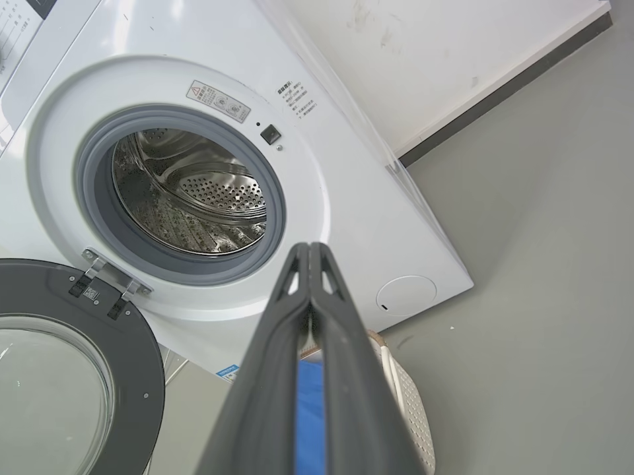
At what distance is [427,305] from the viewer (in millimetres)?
657

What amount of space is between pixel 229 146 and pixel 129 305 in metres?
0.373

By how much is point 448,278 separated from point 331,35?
2.354 ft

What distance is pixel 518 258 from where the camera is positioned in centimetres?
63.9

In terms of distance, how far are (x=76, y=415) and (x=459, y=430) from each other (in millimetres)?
608

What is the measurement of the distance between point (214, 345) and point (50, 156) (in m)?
0.475

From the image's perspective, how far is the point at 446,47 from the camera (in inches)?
35.70

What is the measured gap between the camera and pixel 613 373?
1.432 ft

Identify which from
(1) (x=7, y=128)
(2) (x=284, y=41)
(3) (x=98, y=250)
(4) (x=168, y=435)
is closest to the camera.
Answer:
(2) (x=284, y=41)

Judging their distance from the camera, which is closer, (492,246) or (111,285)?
(111,285)

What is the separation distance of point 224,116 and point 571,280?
2.005 feet

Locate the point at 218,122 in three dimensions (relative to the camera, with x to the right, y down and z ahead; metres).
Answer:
(-0.139, -0.163, 0.454)

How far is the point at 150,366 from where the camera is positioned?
1.956ft

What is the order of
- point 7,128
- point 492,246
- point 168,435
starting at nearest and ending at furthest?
1. point 7,128
2. point 492,246
3. point 168,435

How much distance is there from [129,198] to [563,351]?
0.814 metres

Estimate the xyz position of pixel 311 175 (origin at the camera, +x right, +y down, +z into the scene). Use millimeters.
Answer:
(-9, -95, 495)

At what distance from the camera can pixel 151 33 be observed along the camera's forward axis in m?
0.368

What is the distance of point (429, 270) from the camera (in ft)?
1.957

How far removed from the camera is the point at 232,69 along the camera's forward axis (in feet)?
1.285

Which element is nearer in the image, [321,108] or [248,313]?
[321,108]

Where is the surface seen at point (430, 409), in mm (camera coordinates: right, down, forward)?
(195, 295, 564)

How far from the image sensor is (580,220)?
1.979 ft

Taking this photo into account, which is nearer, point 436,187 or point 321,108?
point 321,108
